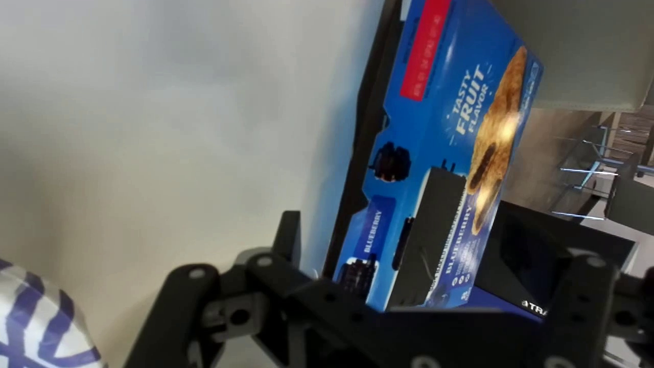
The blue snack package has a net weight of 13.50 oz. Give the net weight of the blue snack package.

13.50 oz

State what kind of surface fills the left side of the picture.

A smooth, pale surface

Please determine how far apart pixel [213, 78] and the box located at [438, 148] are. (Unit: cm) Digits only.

12.0

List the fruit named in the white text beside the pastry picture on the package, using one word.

Blackberry

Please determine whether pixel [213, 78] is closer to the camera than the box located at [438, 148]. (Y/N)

Y

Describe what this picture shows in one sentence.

A black robotic gripper is in front of a blue box of fruit-flavored snacks on a pale surface, with a blue-and-white patterned item at the lower left and metal-legged furniture in the background.

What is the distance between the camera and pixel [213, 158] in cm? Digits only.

16.3

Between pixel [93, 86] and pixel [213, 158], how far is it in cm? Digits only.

5.2

